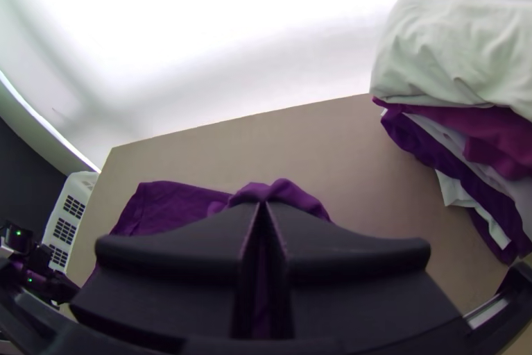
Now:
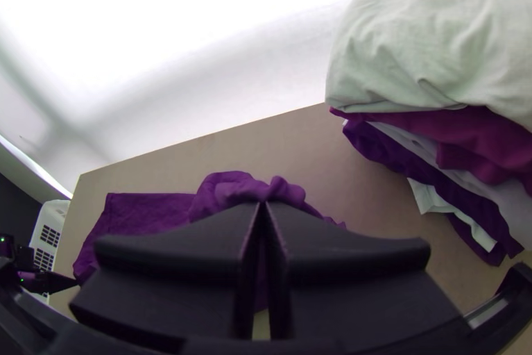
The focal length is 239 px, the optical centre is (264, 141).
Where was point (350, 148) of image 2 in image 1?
[386, 137]
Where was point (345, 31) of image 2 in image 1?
[391, 29]
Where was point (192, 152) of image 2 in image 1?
[231, 131]
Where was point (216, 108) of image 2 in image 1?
[257, 91]
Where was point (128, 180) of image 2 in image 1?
[164, 155]
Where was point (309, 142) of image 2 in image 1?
[346, 130]
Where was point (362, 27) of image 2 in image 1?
[407, 27]
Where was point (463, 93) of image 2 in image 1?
[491, 93]
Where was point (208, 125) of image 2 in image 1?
[247, 107]
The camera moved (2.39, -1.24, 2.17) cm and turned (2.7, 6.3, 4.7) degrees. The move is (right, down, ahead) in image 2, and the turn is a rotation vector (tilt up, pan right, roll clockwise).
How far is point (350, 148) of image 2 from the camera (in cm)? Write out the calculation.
Same point in image 1: (386, 137)
Lens distortion: too large to triangulate
Depth by eye ≈ 35.9 cm
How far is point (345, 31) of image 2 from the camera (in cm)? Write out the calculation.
Same point in image 1: (391, 29)
Lens distortion: too large to triangulate
Depth by eye ≈ 21.7 cm
